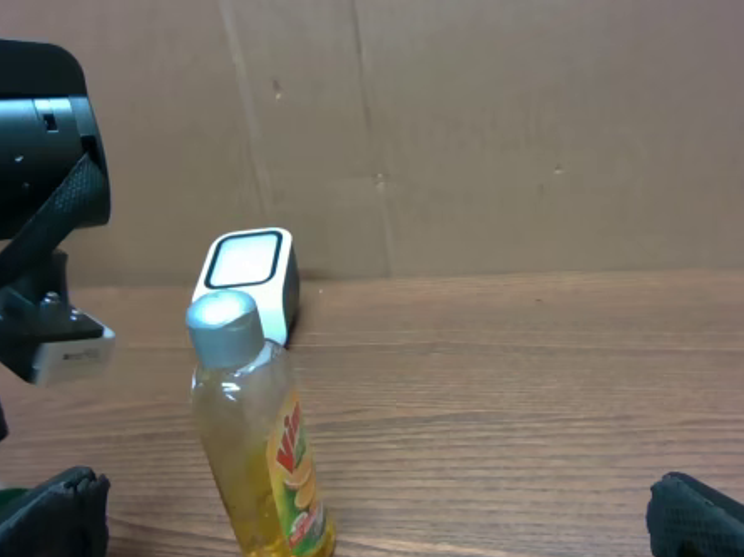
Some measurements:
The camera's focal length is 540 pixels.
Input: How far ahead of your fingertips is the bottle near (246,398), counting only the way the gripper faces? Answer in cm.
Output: The bottle near (246,398) is 12.9 centimeters ahead.
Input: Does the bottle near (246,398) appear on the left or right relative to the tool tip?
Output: left
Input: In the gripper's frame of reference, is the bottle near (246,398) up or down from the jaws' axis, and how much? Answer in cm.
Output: Shift 7.0 centimeters down.
